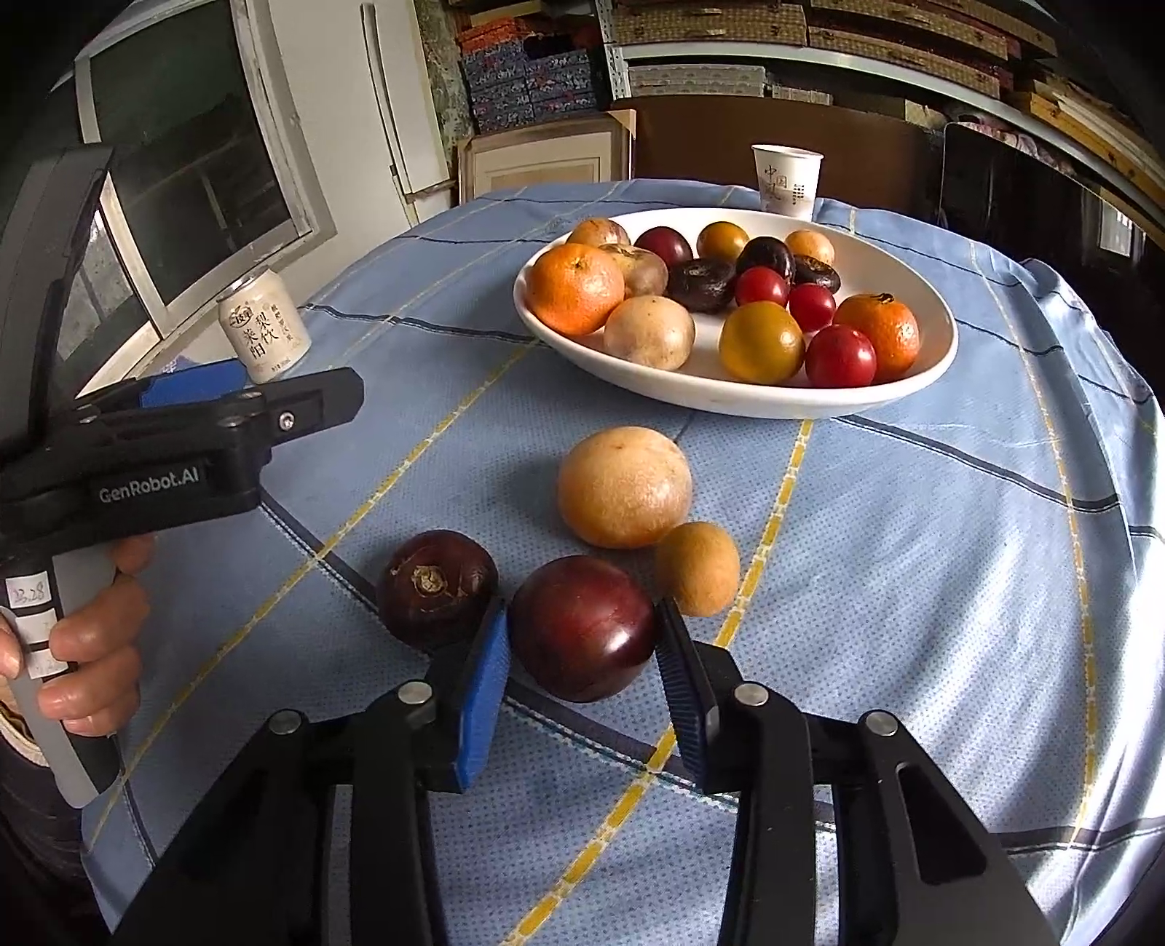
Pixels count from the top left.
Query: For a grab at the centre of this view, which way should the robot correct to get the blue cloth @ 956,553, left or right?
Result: right
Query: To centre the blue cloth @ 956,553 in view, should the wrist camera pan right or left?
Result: right
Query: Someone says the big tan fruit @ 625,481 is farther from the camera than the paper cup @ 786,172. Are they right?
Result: no
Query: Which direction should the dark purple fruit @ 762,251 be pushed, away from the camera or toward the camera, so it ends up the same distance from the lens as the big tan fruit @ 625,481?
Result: toward the camera
